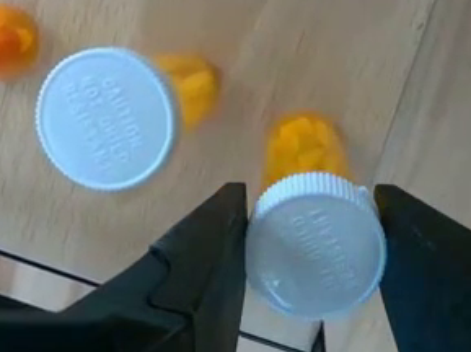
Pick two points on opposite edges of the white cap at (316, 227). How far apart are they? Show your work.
Real size ≈ 2.5 cm
Edges: (316, 173), (316, 318)
Size in pixels = 318 - 173 = 145 px
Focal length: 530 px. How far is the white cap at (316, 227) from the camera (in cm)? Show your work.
Distance = focal length × real size / size in pixels = 530 × 2.5 / 145 = 9.1 cm
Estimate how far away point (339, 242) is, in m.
0.09
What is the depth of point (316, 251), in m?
0.09
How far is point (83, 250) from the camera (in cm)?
16.8
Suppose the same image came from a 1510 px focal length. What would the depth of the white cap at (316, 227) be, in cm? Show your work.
Distance = focal length × real size / size in pixels = 1510 × 2.5 / 145 = 26.0 cm
